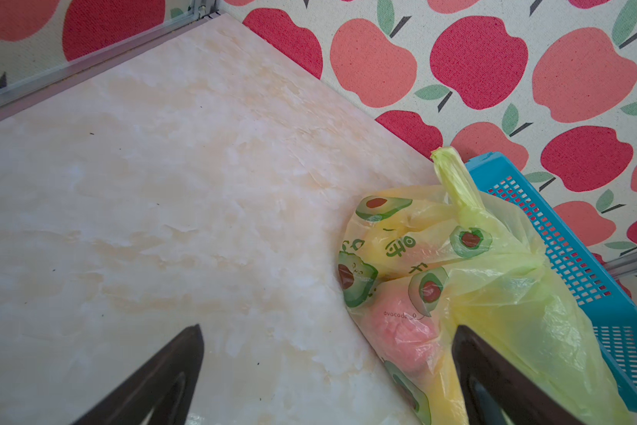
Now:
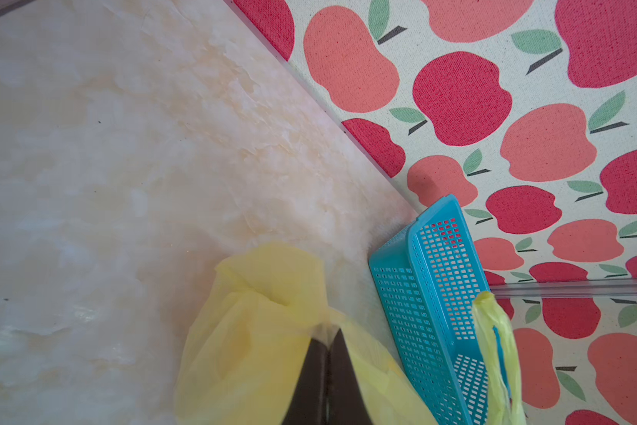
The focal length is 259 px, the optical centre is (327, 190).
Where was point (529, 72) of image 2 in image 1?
[531, 12]
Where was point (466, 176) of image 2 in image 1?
[509, 137]
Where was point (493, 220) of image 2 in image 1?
[556, 180]
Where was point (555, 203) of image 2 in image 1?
[619, 138]
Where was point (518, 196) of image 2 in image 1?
[573, 142]
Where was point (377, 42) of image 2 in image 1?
[390, 36]
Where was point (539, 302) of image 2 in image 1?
out of view
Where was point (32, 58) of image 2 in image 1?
[160, 72]
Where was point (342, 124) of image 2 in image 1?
[375, 121]
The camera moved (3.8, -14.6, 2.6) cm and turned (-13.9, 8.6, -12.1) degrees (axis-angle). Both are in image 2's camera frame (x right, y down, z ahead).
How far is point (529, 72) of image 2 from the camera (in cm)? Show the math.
Same point in image 1: (531, 12)
Lens distortion: small, but non-square pixels can throw off triangulation
Depth ≈ 39.7 cm
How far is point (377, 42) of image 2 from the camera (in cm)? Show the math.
Same point in image 1: (390, 36)
Lens distortion: small, but non-square pixels can throw off triangulation
Depth ≈ 41.3 cm
